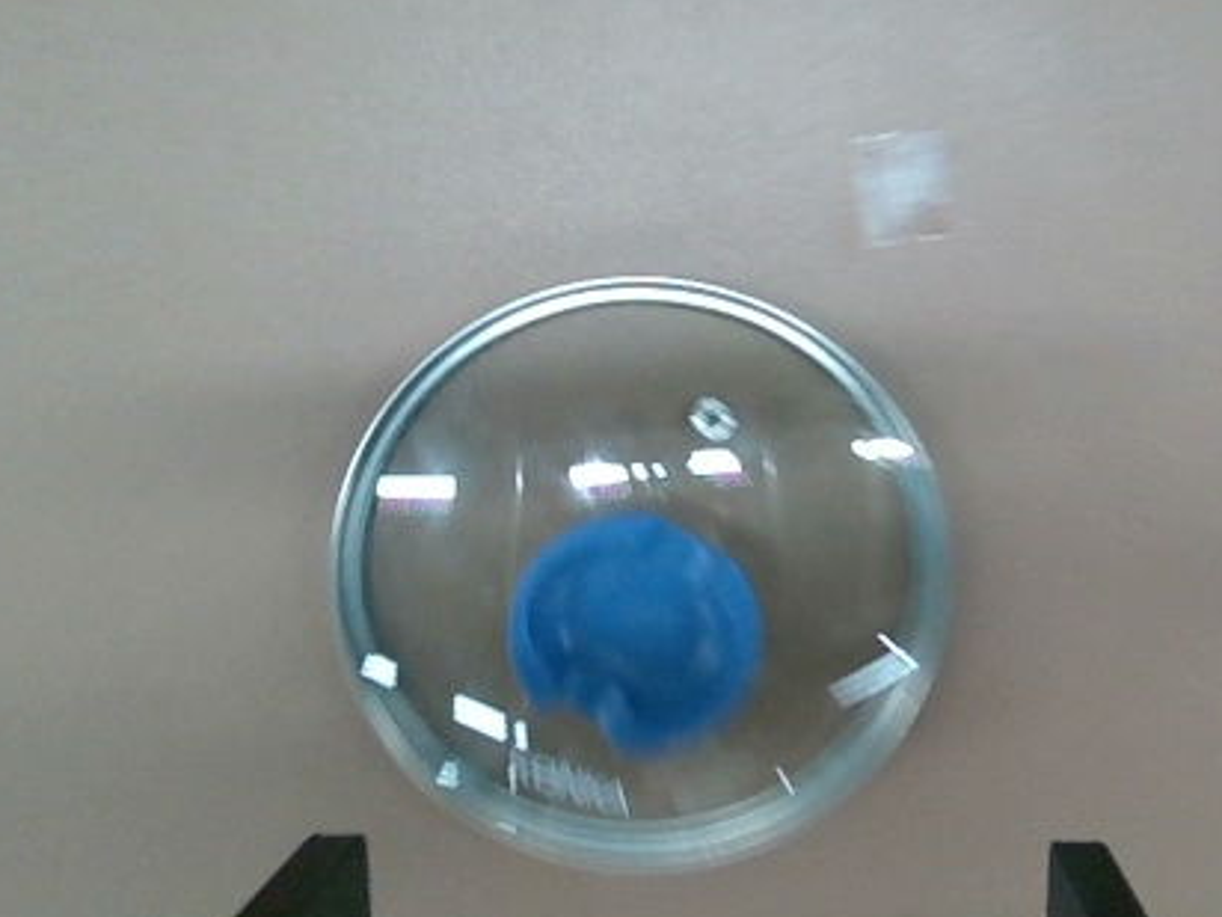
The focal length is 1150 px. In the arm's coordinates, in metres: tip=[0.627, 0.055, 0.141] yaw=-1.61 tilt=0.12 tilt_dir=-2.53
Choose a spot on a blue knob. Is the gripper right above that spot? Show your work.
Blue knob: pixel (636, 624)
Going straight down, the gripper lands at: (708, 597)
Error right in the image ~ -0.018 m
Error up in the image ~ -0.006 m
Image right, in the arm's axes = (cos(yaw), sin(yaw)) = (cos(-1.61), sin(-1.61)) = (-0.039, -0.999)
Image up, in the arm's axes = (-sin(yaw), cos(yaw)) = (0.999, -0.039)
Move = error right * image right + error up * image up = -0.018 * (-0.039, -0.999) + (-0.006) * (0.999, -0.039) = (-0.005, 0.018) m
New position = tip + move = (0.627, 0.055) + (-0.005, 0.018) = (0.622, 0.073) m
Distance to move = sqrt((-0.005)**2 + 0.018**2) = 0.019 m
Lined up (within 0.02 m)? 0.019 < 0.02, so yes
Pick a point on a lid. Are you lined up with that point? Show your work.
Lid: pixel (642, 535)
Going straight down, the gripper lands at: (708, 597)
Error right in the image ~ -0.016 m
Error up in the image ~ 0.015 m
Image right, in the arm's axes = (cos(yaw), sin(yaw)) = (cos(-1.61), sin(-1.61)) = (-0.039, -0.999)
Image up, in the arm's axes = (-sin(yaw), cos(yaw)) = (0.999, -0.039)
Move = error right * image right + error up * image up = -0.016 * (-0.039, -0.999) + 0.015 * (0.999, -0.039) = (0.016, 0.015) m
New position = tip + move = (0.627, 0.055) + (0.016, 0.015) = (0.643, 0.070) m
Distance to move = sqrt(0.016**2 + 0.015**2) = 0.022 m
Lined up (within 0.02 m)? 0.022 >= 0.02, so no
